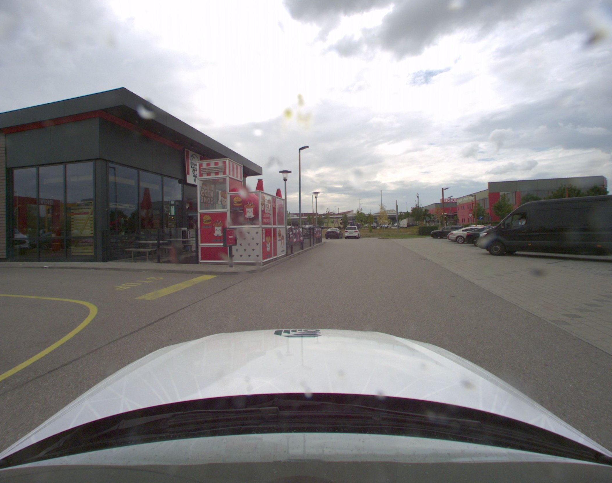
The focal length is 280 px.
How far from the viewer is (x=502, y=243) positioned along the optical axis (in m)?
14.2

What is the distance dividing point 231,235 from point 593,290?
30.8ft

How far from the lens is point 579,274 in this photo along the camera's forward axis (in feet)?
28.7

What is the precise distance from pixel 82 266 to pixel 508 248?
18229 millimetres

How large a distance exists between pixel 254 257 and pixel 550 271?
9576mm

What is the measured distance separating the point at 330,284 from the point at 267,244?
3834 millimetres

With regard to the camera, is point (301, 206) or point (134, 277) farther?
point (301, 206)

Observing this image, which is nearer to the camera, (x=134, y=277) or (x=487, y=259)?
(x=134, y=277)

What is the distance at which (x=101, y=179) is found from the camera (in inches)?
423

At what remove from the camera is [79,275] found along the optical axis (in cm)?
845

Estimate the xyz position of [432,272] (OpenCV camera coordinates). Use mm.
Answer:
(4002, 960, 9193)

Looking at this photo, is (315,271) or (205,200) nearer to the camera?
(315,271)

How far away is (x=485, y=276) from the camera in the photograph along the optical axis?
28.5ft

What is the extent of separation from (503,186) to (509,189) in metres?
1.38

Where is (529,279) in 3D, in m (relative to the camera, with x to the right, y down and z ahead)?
(6.14, 1.01, 8.14)

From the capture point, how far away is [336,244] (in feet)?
70.3

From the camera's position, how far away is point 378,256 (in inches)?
544

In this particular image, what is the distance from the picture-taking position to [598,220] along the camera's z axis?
1150 centimetres

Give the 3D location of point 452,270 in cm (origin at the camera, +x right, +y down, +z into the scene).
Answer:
(492, 95, 984)

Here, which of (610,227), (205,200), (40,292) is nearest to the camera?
(40,292)

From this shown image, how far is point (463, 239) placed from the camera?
23.7m

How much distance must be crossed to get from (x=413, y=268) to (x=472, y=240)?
13327 mm

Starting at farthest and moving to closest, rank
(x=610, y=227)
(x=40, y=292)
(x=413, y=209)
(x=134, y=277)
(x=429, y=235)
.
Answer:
(x=413, y=209), (x=429, y=235), (x=610, y=227), (x=134, y=277), (x=40, y=292)
